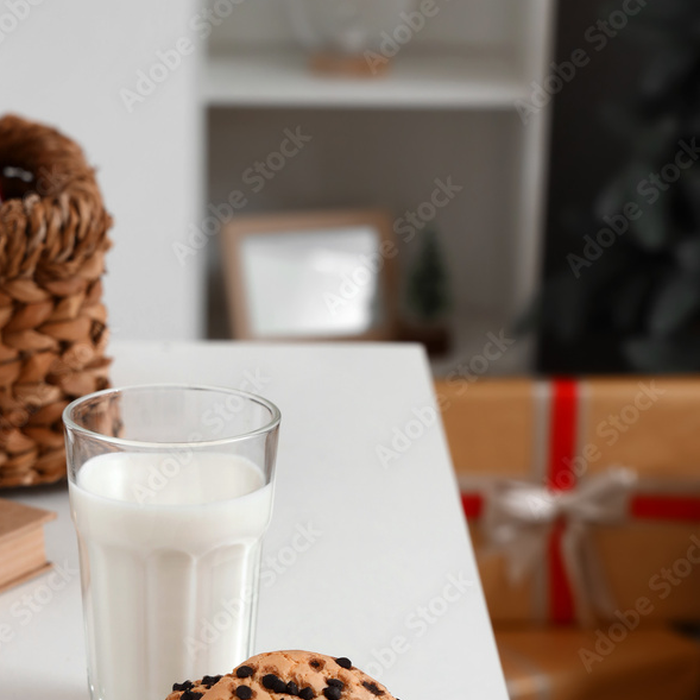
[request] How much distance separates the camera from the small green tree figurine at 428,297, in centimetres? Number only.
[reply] 188
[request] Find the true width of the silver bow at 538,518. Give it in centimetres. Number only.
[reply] 11
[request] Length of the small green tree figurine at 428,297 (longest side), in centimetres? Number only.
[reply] 12
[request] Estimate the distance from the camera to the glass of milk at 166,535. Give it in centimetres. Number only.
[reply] 78
